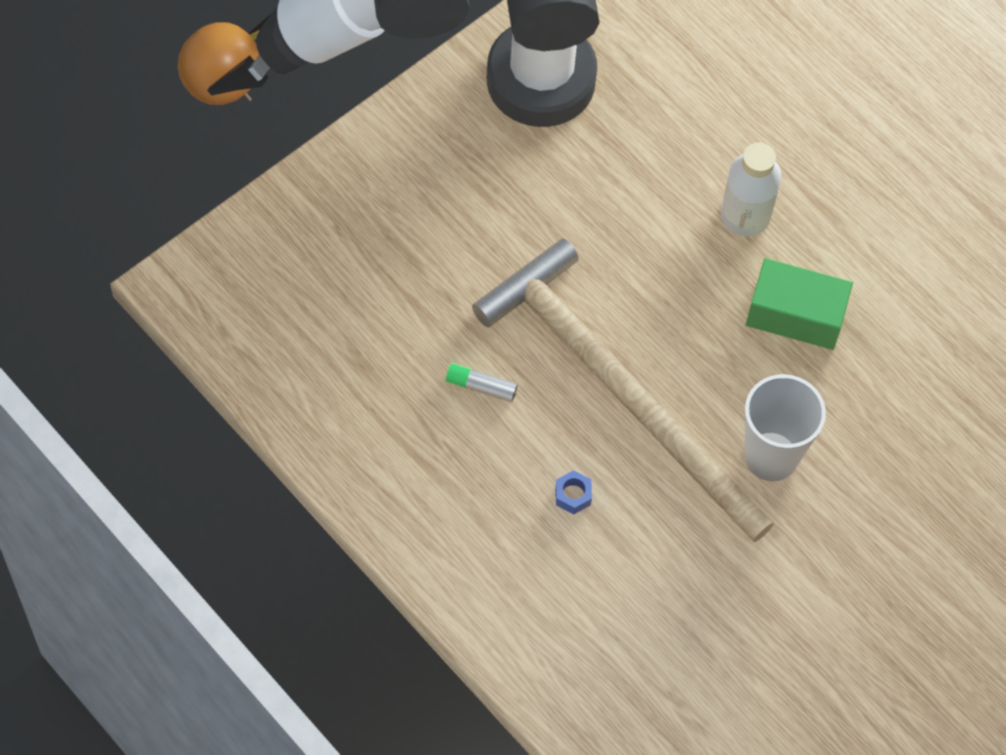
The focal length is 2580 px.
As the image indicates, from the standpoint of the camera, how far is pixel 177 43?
133.40 inches

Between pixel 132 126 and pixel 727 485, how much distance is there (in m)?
1.284

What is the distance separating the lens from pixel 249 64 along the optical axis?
2.355 metres

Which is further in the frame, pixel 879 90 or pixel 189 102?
pixel 189 102

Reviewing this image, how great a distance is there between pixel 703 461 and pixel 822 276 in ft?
0.707

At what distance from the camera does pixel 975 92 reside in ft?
8.364

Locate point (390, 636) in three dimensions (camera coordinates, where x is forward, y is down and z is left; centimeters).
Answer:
(304.1, 30.5, 13.3)

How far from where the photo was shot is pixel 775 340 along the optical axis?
95.41 inches

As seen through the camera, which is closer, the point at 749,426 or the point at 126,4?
the point at 749,426

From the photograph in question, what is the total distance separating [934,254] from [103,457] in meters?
1.135

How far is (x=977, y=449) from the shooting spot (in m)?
2.381

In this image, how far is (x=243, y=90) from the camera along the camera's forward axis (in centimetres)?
242.4

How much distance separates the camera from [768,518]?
232.2cm

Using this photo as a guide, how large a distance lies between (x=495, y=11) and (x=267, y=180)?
0.971ft

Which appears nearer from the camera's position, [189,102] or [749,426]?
[749,426]

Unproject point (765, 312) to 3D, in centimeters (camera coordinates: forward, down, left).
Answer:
(239.3, -6.0, -24.4)

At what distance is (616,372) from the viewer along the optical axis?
7.792 feet
